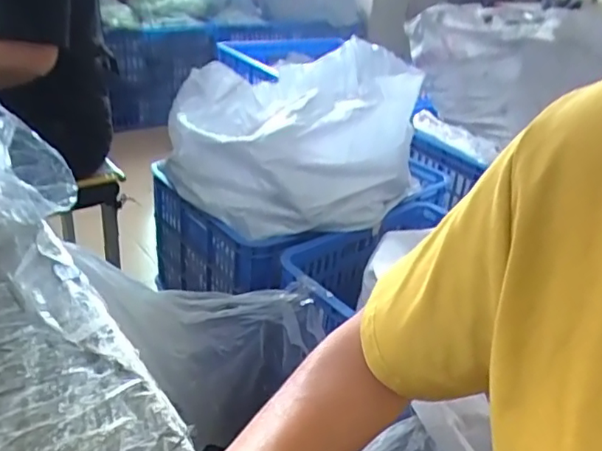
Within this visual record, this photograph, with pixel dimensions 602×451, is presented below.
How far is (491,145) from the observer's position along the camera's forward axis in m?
1.650

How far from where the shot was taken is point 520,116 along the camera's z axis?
67.82 inches

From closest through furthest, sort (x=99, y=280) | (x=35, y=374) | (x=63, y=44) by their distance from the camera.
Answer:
(x=35, y=374)
(x=99, y=280)
(x=63, y=44)

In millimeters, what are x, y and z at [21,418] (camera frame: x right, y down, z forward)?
(-206, 142, 419)

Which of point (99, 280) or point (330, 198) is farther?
point (330, 198)

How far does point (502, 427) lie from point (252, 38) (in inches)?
93.51

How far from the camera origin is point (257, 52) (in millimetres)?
2398

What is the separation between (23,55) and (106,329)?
1.835 feet

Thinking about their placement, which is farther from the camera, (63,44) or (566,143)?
(63,44)

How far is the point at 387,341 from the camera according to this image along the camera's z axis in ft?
1.142

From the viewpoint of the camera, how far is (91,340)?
488 millimetres

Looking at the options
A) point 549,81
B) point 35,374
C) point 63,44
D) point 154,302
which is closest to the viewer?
point 35,374

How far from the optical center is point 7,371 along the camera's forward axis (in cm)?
45.7

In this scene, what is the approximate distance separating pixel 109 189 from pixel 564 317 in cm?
112.5

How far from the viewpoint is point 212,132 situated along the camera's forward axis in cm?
105.4

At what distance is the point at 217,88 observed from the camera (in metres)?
1.125

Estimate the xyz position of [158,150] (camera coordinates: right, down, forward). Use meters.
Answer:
(-0.660, -0.346, 2.636)

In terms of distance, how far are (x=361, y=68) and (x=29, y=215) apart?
2.797 ft

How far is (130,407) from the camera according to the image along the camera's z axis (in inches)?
16.98

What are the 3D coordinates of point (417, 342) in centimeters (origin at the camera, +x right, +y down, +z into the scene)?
(6.7, 6.7, 32.7)

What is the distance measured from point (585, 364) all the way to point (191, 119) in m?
0.972

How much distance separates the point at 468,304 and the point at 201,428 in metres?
0.866

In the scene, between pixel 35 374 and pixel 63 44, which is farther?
pixel 63 44
